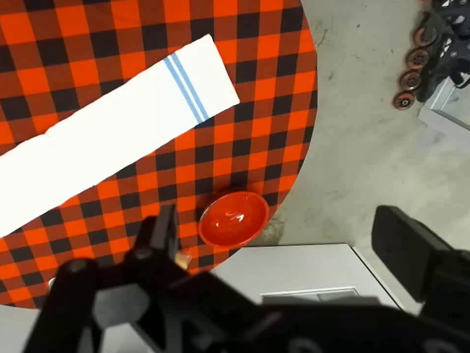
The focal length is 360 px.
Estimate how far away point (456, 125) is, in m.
1.73
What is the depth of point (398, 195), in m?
2.17
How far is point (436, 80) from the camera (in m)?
1.69
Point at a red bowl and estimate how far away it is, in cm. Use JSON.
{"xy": [234, 221], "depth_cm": 86.4}
